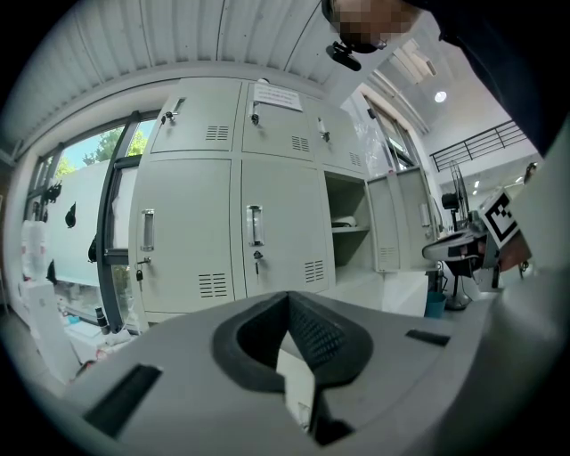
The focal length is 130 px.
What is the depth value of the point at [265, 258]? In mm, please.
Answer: It's about 348 mm away.
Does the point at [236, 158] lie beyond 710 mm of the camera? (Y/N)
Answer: N
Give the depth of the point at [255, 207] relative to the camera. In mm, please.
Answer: Its depth is about 355 mm.
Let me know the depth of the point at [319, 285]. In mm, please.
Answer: It's about 395 mm away.
